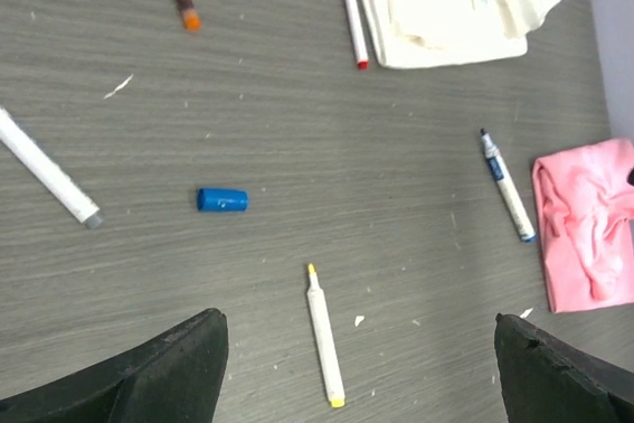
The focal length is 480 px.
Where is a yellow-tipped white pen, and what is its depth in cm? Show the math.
Pixel: (324, 350)
Edge pixels: (308, 264), (338, 408)
Apparent size = √((338 − 308)² + (408 − 264)²) = 147 px
Real size ≈ 11.4 cm
Distance = focal length × real size / apparent size = 480 × 11.4 / 147 = 37.2 cm
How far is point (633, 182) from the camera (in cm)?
34.8
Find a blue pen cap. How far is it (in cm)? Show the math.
Pixel: (220, 199)
Edge pixels: (196, 199), (247, 199)
Apparent size = 247 − 196 = 51 px
Real size ≈ 3.4 cm
Distance = focal length × real size / apparent size = 480 × 3.4 / 51 = 32.0 cm
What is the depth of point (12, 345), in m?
0.261
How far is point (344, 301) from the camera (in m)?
0.397
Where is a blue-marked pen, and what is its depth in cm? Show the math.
Pixel: (507, 185)
Edge pixels: (481, 129), (530, 242)
Apparent size = √((530 − 481)² + (242 − 129)²) = 123 px
Real size ≈ 13.8 cm
Distance = focal length × real size / apparent size = 480 × 13.8 / 123 = 53.9 cm
